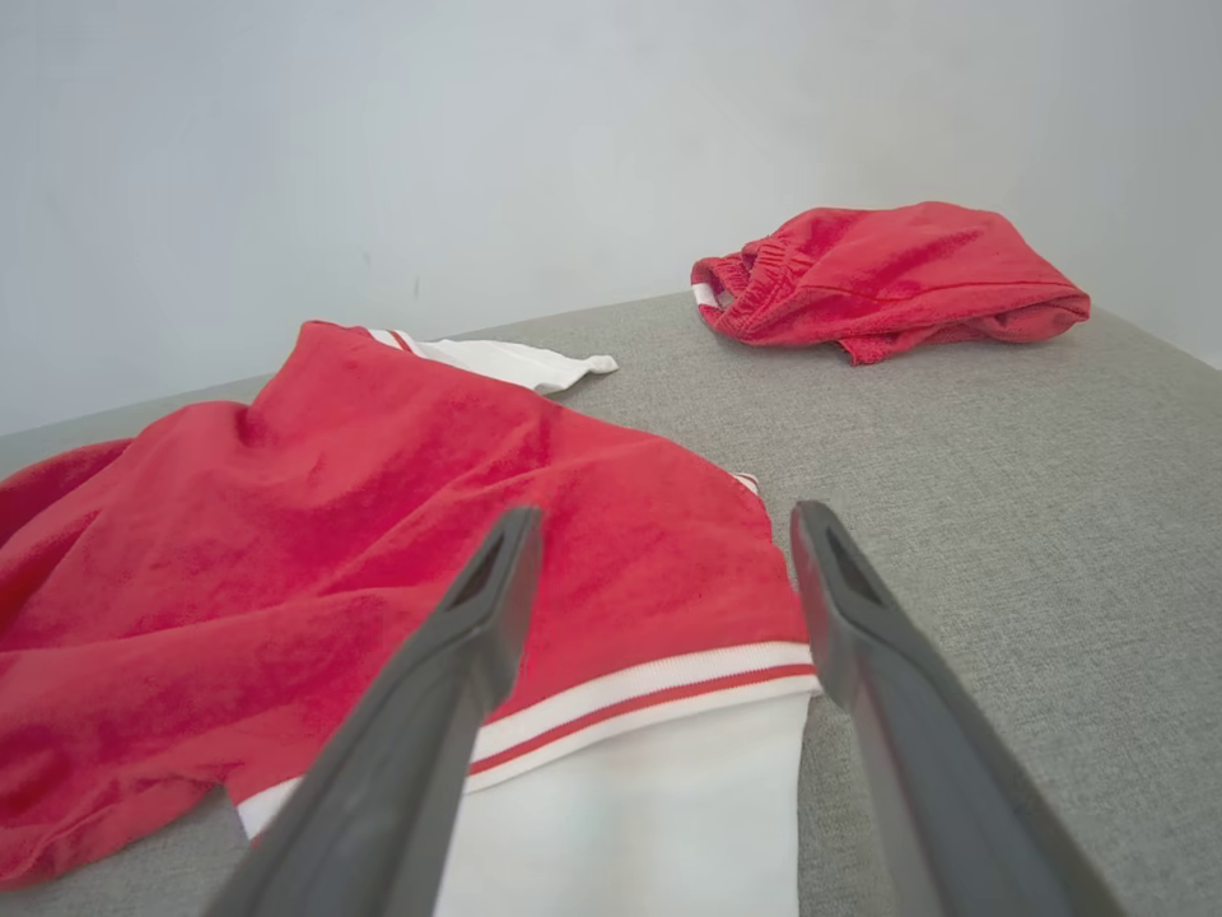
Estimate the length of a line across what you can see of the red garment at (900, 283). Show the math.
Real size ≈ 20.2 cm
Edge pixels: (696, 295), (1061, 274)
Size in the image = √((1061 − 696)² + (295 − 274)²) = 366 px
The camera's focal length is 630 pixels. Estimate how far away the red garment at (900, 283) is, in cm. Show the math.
Depth = focal length × real size ÷ size in the image = 630 × 20.2 ÷ 366 = 34.8 cm
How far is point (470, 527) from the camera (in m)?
0.211
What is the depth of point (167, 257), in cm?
55.7
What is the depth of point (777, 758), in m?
0.168
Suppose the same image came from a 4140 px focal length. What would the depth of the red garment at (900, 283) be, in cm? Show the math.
Depth = focal length × real size ÷ size in the image = 4140 × 20.2 ÷ 366 = 228.5 cm
